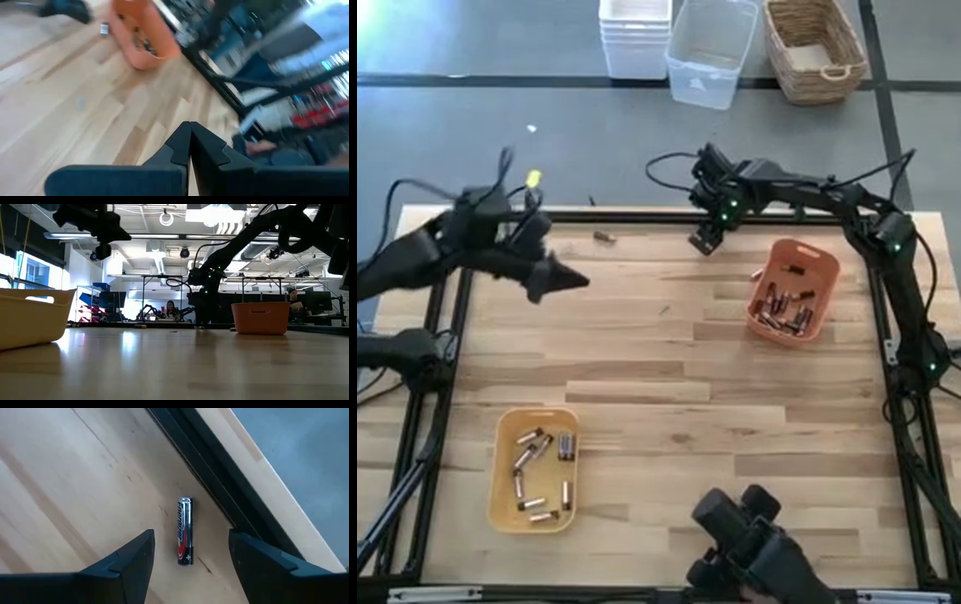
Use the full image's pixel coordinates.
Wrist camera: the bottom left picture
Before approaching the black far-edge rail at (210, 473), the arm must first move 0.9 cm to the right and 3.7 cm up.
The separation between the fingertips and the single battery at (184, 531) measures 0.7 cm.
